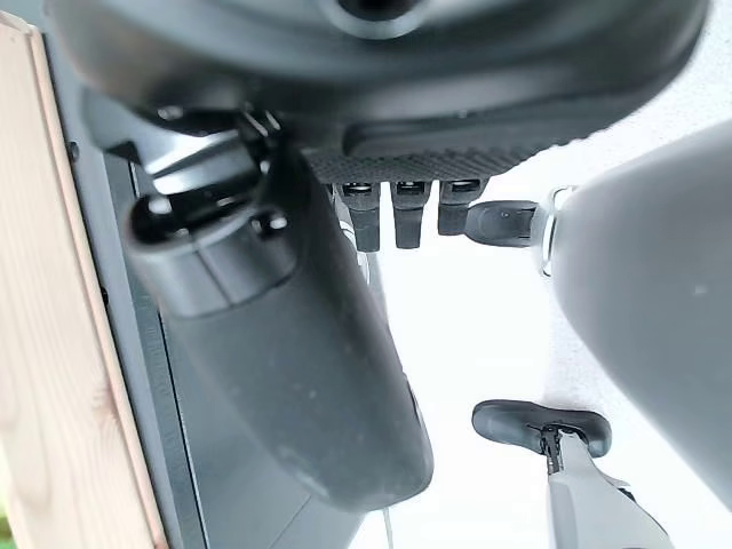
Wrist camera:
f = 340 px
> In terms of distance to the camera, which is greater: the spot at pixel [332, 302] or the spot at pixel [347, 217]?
The spot at pixel [347, 217], by depth.
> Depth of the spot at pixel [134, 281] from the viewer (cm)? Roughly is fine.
Roughly 26 cm from the viewpoint.
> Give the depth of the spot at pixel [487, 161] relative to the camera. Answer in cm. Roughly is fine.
7 cm, roughly.
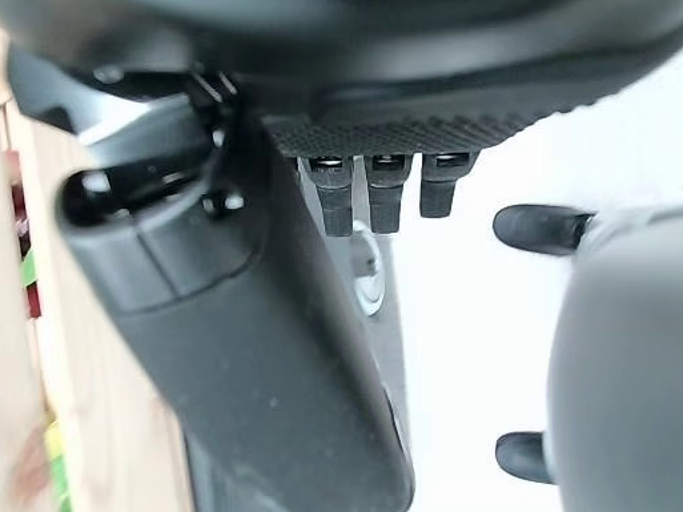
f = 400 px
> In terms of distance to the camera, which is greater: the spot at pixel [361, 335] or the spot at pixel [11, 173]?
The spot at pixel [11, 173], by depth.
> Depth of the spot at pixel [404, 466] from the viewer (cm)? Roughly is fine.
Roughly 9 cm from the viewpoint.
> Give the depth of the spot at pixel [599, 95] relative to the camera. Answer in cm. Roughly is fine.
6 cm, roughly.
